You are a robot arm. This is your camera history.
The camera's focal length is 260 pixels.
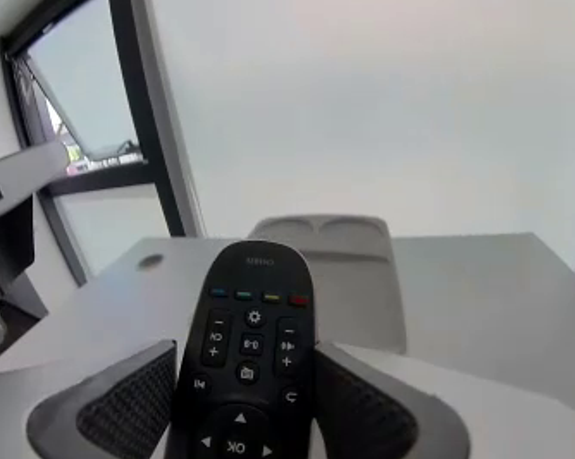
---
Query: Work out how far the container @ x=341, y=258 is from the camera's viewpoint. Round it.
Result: 0.31 meters
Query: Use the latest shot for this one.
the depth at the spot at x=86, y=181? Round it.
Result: 0.96 meters
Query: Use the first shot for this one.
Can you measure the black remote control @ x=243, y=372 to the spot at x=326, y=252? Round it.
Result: 0.24 meters
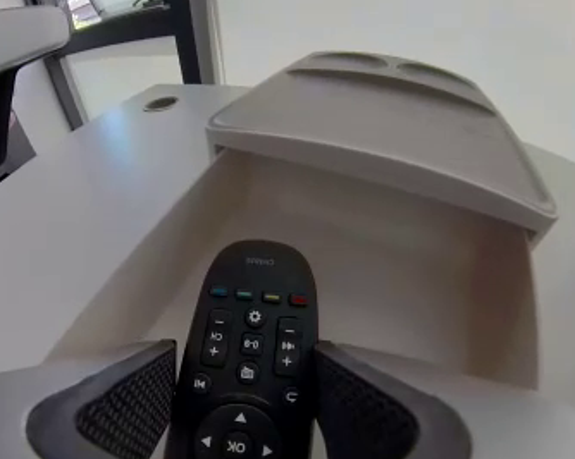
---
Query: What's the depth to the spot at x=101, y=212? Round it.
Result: 0.21 meters
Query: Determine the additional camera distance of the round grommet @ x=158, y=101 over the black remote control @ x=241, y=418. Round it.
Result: 0.30 meters
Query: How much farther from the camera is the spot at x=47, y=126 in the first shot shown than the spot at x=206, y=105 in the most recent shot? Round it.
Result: 0.63 meters
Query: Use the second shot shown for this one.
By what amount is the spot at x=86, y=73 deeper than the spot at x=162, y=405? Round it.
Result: 0.81 meters
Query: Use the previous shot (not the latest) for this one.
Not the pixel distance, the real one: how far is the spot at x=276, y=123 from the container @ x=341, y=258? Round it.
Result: 0.59 meters
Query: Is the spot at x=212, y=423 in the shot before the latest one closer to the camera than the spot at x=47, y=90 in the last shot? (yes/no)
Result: Yes
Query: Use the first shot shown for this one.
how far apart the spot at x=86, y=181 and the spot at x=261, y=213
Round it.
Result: 0.84 meters
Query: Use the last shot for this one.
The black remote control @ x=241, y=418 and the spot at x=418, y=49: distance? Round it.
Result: 0.79 meters
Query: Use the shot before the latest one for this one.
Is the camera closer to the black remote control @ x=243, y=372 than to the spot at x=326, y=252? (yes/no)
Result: Yes
